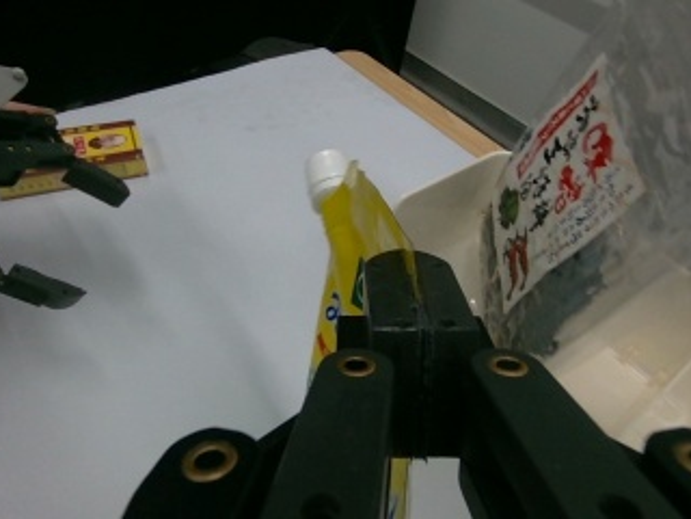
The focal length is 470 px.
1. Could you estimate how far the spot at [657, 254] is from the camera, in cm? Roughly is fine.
19 cm
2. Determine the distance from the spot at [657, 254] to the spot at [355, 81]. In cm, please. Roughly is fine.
48 cm
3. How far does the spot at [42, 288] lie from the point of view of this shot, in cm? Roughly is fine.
27 cm
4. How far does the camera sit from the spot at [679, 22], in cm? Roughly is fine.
18 cm
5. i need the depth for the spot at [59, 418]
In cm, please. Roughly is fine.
30 cm
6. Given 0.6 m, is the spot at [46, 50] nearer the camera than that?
No
